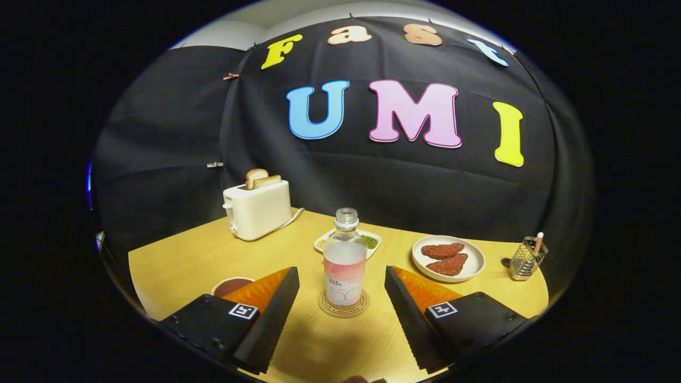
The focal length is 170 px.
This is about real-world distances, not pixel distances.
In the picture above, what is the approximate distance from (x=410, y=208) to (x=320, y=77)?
74.3cm

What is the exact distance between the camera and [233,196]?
1.314 ft

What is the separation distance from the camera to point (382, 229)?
0.56 m

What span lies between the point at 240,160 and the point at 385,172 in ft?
2.59

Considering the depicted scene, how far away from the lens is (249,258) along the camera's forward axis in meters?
0.37

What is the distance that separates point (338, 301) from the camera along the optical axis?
0.22 meters

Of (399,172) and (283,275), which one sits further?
(399,172)

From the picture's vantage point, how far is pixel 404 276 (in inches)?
4.77

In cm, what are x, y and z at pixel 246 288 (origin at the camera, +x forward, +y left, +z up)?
(9.4, 7.1, -7.4)

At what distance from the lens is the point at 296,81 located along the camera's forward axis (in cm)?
63.2

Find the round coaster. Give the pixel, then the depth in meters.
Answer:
(345, 311), 0.221 meters

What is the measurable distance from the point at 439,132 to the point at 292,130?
1.983ft

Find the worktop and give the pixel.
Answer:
(181, 260)

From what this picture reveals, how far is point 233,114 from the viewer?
774 mm

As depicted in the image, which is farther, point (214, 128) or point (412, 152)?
point (214, 128)

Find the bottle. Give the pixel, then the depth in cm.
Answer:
(345,260), 19.1 cm

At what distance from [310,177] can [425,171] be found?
1.506 ft

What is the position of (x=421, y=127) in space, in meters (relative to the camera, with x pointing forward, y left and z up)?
(0.518, -0.264, 0.283)

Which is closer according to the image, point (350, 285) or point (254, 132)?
point (350, 285)

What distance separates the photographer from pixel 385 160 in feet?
1.97
